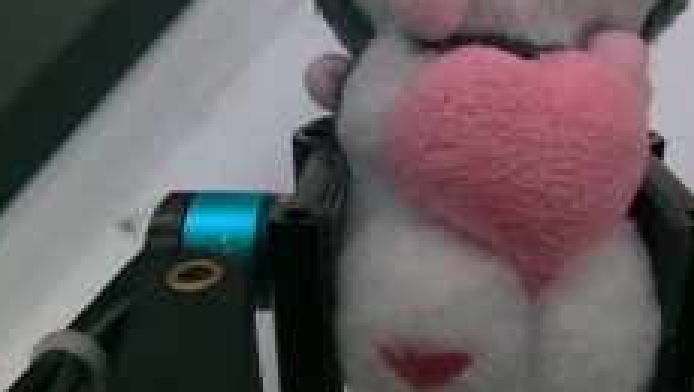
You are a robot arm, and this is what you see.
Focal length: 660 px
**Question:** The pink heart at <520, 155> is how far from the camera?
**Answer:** Roughly 0.055 metres

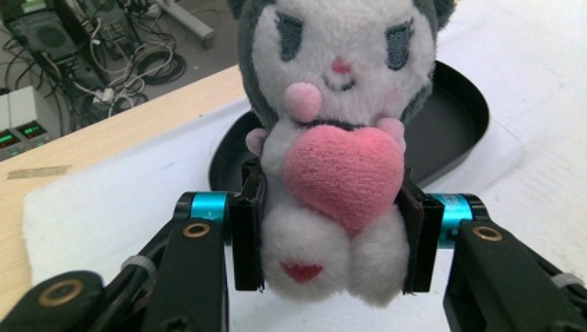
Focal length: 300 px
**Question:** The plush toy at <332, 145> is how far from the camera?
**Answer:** Roughly 0.058 metres

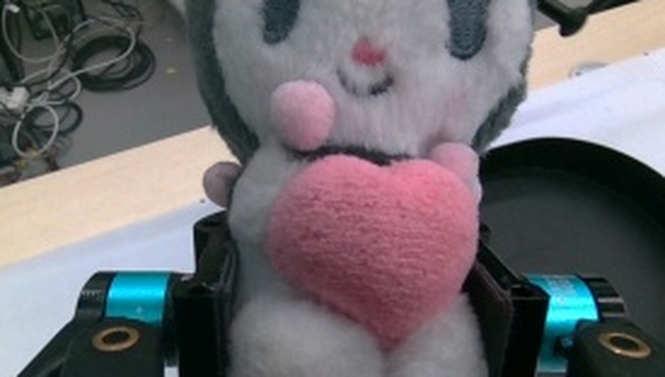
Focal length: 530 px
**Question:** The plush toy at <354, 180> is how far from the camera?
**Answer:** Roughly 0.060 metres

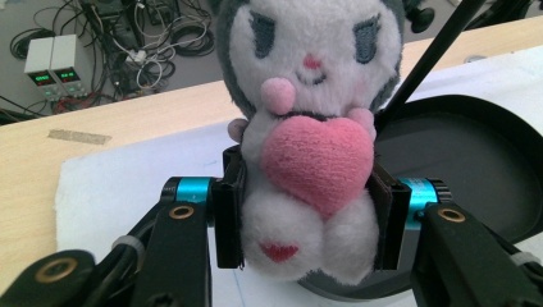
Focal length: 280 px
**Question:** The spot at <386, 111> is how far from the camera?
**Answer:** Roughly 0.272 metres

